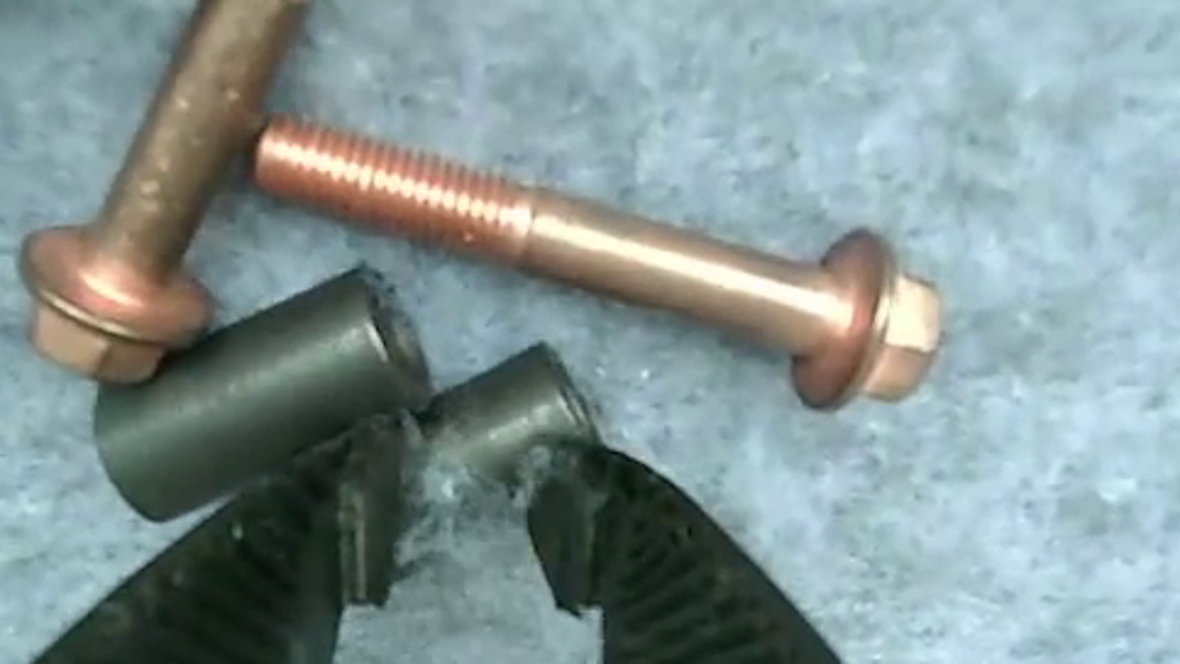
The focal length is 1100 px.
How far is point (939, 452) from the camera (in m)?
0.142
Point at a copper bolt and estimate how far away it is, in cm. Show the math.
Position in the image: (853, 321)
Edge pixels: (379, 229), (938, 338)
Apparent span = √((938 − 379)² + (338 − 229)²) = 570 px
True span ≈ 6.0 cm
Distance = focal length × true span ÷ apparent span = 1100 × 6.0 ÷ 570 = 11.6 cm
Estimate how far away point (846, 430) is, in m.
0.139
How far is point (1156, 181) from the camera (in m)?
0.124
